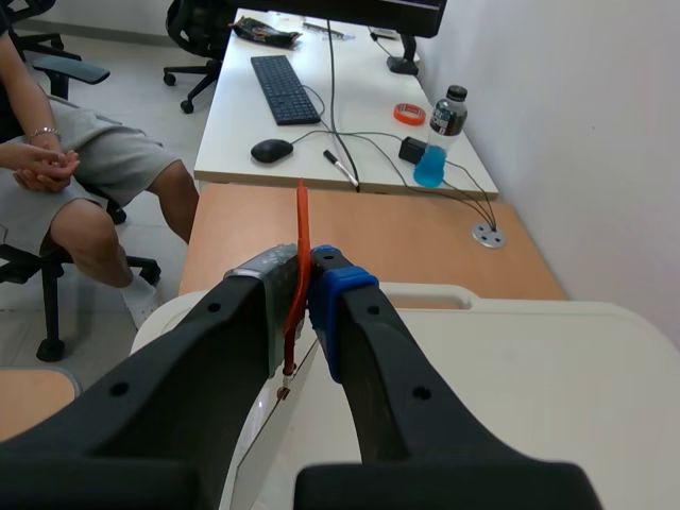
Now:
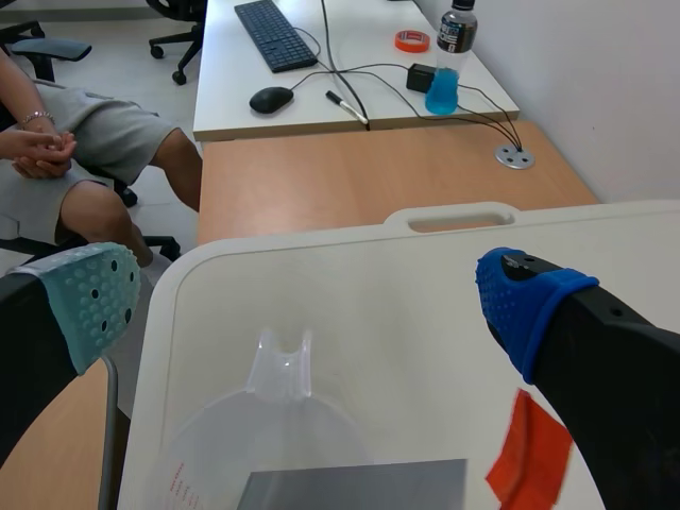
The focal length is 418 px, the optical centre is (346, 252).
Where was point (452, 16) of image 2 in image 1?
[445, 104]
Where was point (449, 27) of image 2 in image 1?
[442, 113]
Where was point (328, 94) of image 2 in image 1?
[326, 152]
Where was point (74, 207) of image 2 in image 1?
[65, 223]
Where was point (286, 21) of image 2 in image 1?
[296, 79]
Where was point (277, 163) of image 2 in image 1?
[269, 211]
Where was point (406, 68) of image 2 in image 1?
[400, 139]
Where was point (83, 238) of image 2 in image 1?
[67, 253]
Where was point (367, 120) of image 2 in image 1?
[357, 183]
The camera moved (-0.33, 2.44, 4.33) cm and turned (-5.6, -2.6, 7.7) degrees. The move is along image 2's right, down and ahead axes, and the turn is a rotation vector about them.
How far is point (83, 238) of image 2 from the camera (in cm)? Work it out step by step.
Same point in image 1: (67, 253)
Lens distortion: small
Corrected for the turn = (67, 253) rotated by (5.6, 2.6, -7.7) degrees = (93, 248)
Shift in x = 93 - 83 = 10 px
Pixels from centre = 93 - 346 = -253 px
Depth = (focal length * move right - pixels from centre * move ahead) / shift = (418 * (-0.33) - (-253) * 4.33) / 10 = (-137.94 - (-1095.49)) / 10 = 957.55 / 10 = 95.8 cm
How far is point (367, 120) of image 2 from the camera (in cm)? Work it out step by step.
Same point in image 1: (357, 183)
Lens distortion: small
Corrected for the turn = (357, 183) rotated by (5.6, 2.6, -7.7) degrees = (364, 138)
Shift in y = 138 - 120 = 18 px
Pixels from centre = 138 - 252 = -114 px
Depth = (focal length * move down - pixels from centre * move ahead) / shift = (418 * 2.44 - (-114) * 4.33) / 18 = (1019.92 - (-493.62)) / 18 = 1513.54 / 18 = 84.1 cm
